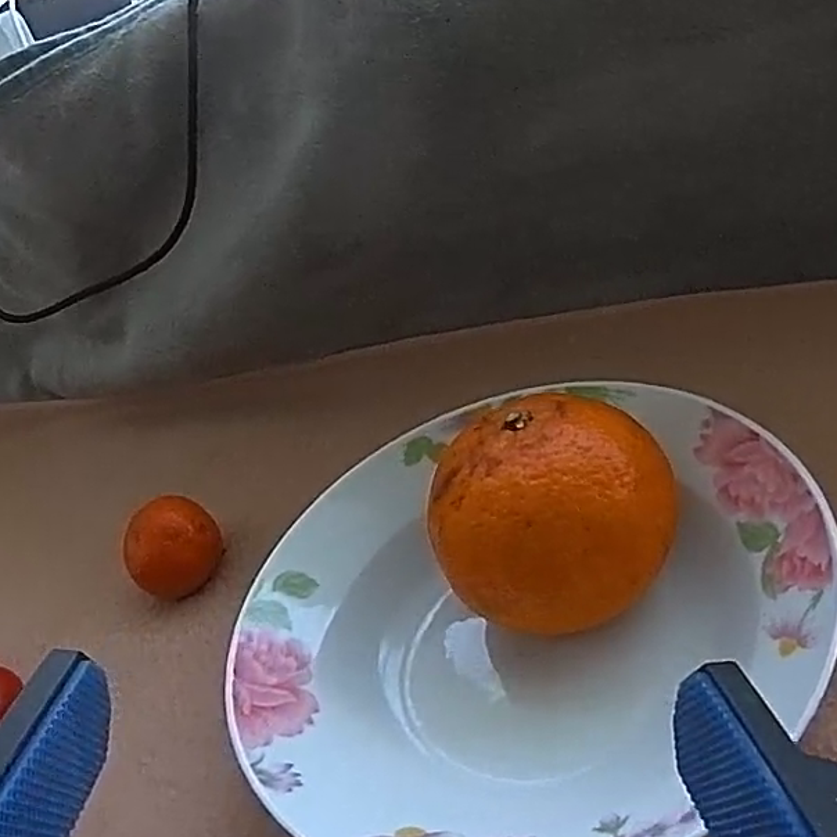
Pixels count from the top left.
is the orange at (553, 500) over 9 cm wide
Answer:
No
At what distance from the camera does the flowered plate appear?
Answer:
The flowered plate sits about 22.8 cm away.
